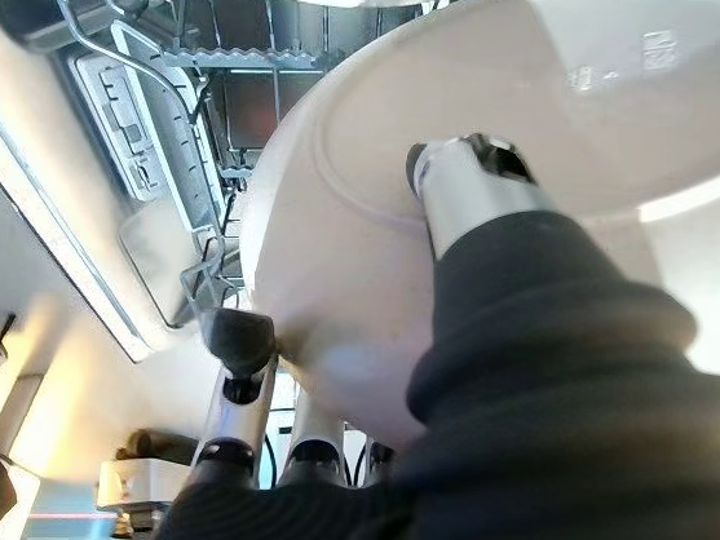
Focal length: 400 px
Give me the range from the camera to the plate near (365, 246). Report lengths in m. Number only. 0.114
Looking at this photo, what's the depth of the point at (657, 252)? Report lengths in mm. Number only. 87
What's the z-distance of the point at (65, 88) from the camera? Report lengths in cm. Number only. 27.3
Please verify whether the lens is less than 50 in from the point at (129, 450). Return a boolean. false
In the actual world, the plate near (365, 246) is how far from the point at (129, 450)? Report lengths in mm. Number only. 2525
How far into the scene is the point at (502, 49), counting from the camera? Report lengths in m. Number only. 0.158
